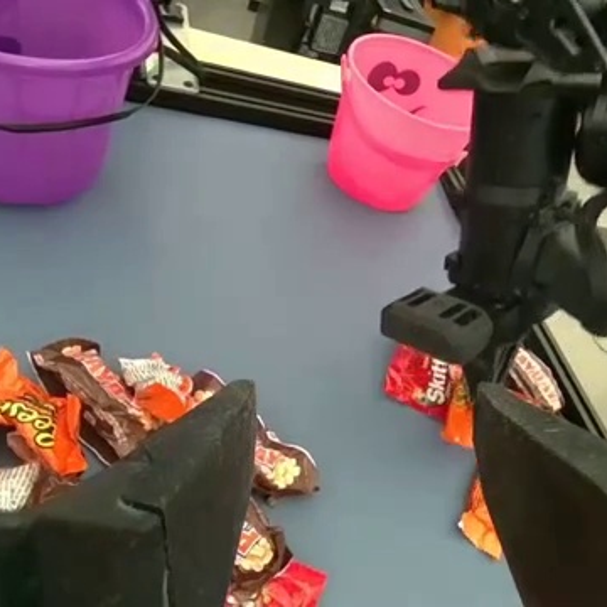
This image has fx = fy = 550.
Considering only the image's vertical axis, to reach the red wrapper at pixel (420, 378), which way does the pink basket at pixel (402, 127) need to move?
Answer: down
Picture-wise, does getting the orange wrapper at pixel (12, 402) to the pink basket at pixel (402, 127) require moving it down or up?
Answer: up
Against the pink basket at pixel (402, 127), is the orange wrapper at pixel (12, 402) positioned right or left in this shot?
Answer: left
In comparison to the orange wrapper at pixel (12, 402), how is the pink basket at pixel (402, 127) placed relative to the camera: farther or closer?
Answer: farther
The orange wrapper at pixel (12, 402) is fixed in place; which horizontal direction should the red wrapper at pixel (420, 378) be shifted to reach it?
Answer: left
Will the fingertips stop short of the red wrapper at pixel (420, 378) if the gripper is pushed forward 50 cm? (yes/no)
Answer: No.
